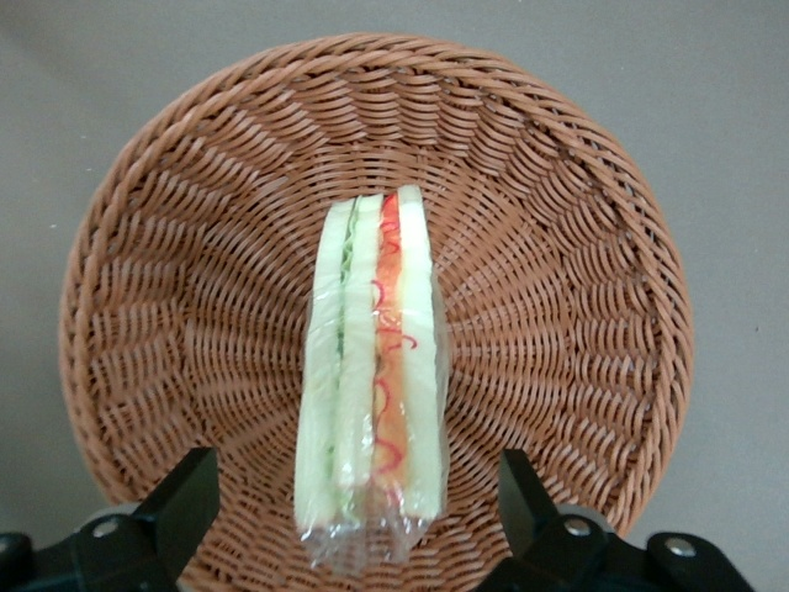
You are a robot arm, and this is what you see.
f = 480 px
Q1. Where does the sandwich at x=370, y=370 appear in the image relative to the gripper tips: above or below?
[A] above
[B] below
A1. A

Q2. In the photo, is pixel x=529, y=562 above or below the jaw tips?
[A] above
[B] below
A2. B

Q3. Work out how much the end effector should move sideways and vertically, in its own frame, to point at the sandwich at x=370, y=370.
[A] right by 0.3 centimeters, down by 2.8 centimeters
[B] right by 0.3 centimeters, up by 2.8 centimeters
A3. B

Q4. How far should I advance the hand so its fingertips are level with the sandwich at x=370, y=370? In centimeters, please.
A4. 0.7 centimeters.

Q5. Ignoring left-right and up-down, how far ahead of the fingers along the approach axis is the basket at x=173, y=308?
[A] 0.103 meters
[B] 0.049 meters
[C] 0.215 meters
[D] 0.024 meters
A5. A

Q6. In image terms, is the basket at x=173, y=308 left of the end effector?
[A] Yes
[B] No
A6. A

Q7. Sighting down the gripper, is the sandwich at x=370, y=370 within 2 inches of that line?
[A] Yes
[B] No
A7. A

